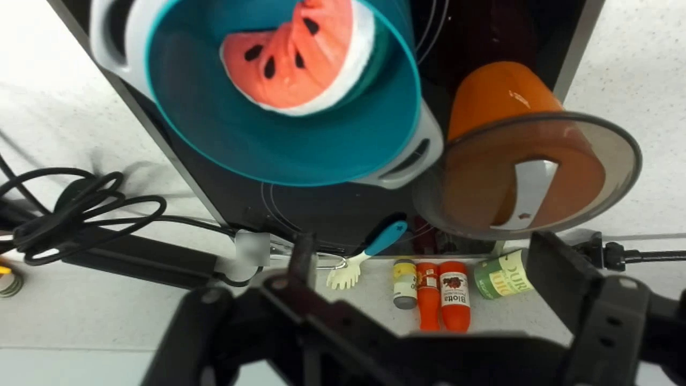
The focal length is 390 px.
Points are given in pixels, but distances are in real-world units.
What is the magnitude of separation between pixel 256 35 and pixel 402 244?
28.6 centimetres

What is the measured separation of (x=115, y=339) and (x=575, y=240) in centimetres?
55.8

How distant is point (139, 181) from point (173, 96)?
0.741 ft

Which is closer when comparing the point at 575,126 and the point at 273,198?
the point at 575,126

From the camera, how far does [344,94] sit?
0.629 feet

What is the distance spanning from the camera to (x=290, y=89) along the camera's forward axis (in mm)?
194

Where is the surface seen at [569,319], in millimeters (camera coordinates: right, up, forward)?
(75, -41, 130)

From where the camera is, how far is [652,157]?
30.2 cm

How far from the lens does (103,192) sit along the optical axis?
1.037 feet

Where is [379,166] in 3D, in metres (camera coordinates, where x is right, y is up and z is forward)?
(0.017, 0.013, 0.192)

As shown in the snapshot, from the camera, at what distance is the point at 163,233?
448mm

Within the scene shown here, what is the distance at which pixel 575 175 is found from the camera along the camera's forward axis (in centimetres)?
19.2

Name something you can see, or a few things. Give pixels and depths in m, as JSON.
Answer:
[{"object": "orange vessel", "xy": [498, 91], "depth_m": 0.212}, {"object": "blue-handled server", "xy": [388, 238], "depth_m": 0.402}, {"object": "watermelon-slice soft toy", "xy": [300, 59], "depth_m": 0.187}, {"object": "blue pot", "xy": [283, 144], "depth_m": 0.223}, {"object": "green-labelled can", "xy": [503, 276], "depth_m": 0.418}]

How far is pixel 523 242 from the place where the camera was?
422 mm

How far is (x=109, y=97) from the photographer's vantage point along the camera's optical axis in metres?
0.284

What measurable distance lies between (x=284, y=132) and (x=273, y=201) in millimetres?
162

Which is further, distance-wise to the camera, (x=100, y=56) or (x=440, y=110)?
(x=440, y=110)

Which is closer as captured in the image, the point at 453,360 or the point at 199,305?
the point at 453,360
